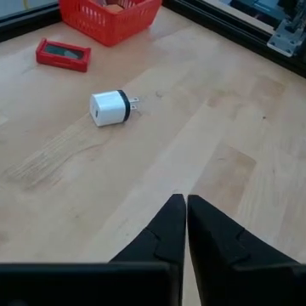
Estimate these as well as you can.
closest to cam between point column 207, row 27 and the white plug adapter at pixel column 109, row 108?
The white plug adapter at pixel column 109, row 108
If I'm looking through this camera, how far away is point column 74, row 219?
About 8.7 inches
Find the depth of point column 119, row 177.
About 10.2 inches
Estimate depth: point column 120, row 49.
About 16.1 inches
What depth does the camera see point column 282, row 165 at?
About 12.8 inches
How far is point column 241, row 82 from where the picture was taken?
About 17.0 inches
Is point column 74, row 109 less than 24 inches away from where the picture was taken? Reply YES or NO.
YES
